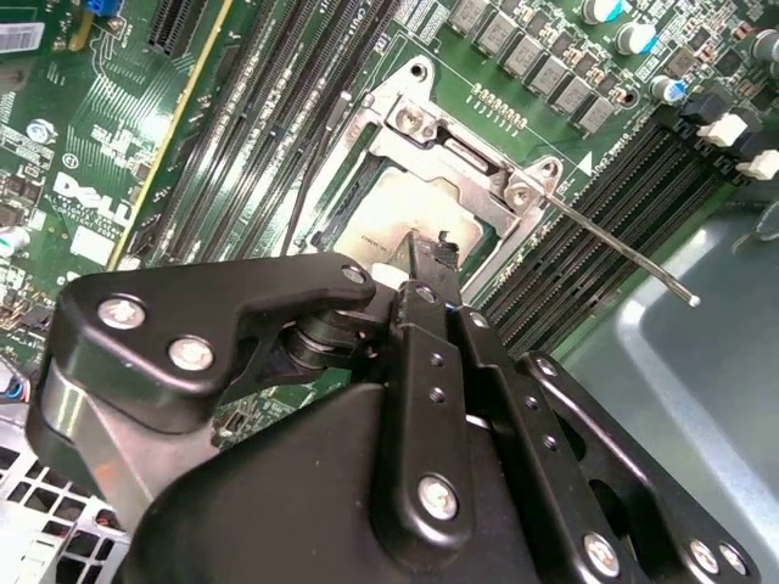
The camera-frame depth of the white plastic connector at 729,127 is 14.3 centimetres.
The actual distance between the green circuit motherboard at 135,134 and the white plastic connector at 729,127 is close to 18.6 centimetres.
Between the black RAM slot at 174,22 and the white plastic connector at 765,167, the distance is 18.2 centimetres.
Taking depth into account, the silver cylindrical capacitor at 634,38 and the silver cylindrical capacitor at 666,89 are 1.9 centimetres apart.
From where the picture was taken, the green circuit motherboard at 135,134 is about 15.8 centimetres away.
